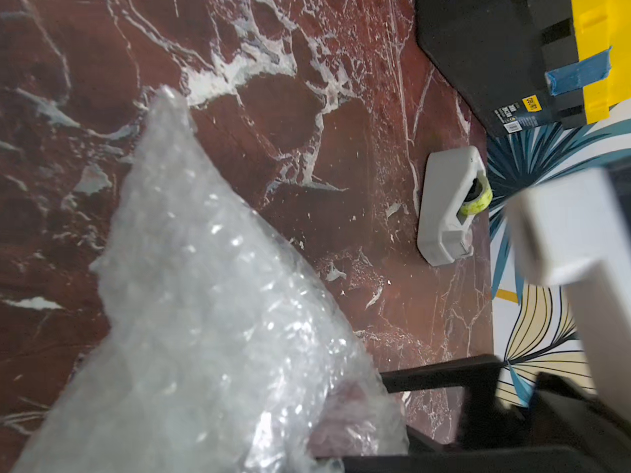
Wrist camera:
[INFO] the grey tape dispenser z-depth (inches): 14
